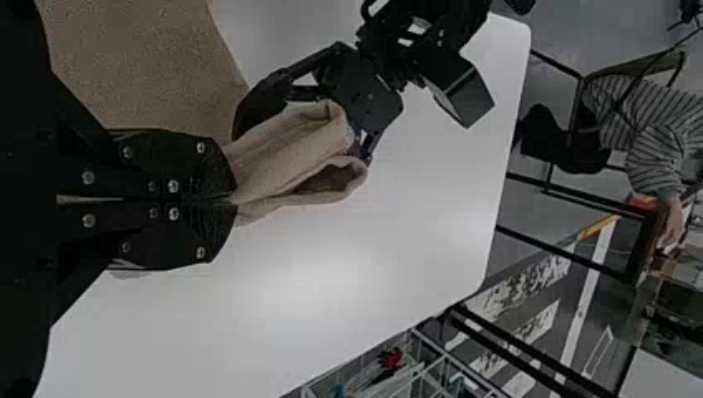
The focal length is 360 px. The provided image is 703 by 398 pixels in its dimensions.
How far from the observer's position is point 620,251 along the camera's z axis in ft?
17.00

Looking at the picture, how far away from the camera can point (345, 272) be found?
564 mm

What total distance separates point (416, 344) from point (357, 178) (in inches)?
87.25

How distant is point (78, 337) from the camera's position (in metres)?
0.35

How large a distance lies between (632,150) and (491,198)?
1.38 m

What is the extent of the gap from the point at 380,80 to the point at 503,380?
4.24 m

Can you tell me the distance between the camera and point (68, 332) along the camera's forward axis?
1.124ft

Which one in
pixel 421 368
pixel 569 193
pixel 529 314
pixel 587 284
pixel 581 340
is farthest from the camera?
pixel 581 340

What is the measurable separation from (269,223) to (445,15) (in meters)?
0.30

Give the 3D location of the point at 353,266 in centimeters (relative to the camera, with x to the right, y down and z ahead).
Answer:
(-0.5, 10.9, 57.1)

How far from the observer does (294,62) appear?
410 mm

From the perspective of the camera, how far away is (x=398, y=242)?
24.70 inches

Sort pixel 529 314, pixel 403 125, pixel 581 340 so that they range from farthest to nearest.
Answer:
1. pixel 581 340
2. pixel 529 314
3. pixel 403 125

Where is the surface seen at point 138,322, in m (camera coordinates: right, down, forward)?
(-0.234, 0.134, 0.382)

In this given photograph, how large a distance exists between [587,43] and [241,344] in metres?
3.27

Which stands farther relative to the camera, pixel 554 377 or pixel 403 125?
pixel 554 377

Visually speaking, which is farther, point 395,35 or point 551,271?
point 551,271

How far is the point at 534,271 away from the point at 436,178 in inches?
126.75

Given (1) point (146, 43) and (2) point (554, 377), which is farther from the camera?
(2) point (554, 377)

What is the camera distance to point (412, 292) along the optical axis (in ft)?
2.29

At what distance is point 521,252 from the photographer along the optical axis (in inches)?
120.81

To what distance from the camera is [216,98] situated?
365mm

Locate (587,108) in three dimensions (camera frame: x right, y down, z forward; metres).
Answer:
(1.240, -0.478, 1.918)
